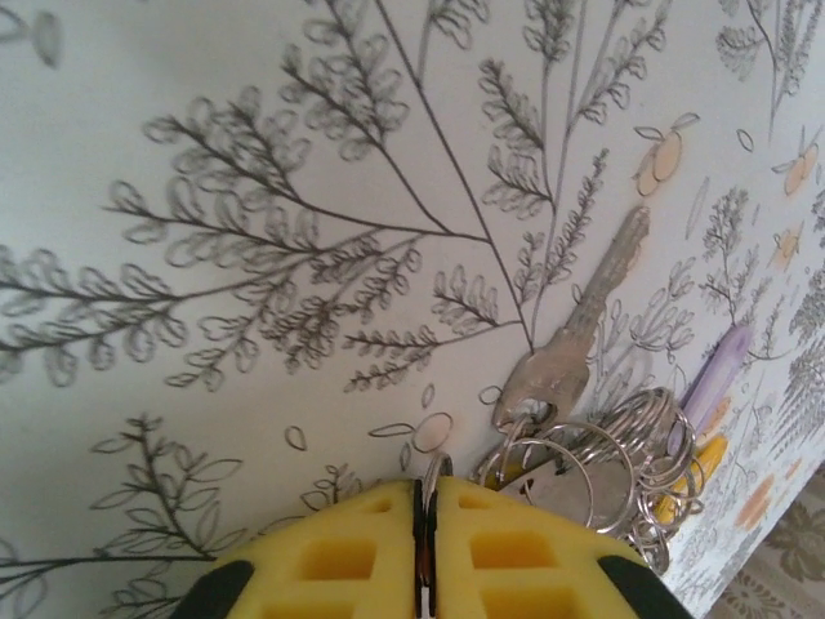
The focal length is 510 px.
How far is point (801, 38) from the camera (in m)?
0.107
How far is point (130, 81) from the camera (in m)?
0.045
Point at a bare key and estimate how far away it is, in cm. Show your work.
Location: (551, 374)
Endpoints: (536, 400), (649, 220)
Apparent span = √((649 - 536)² + (400 - 220)²) = 213 px
Physical span ≈ 4.4 cm
Distance = focal length · physical span / apparent span = 510 · 4.4 / 213 = 10.5 cm
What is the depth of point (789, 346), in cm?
20.4
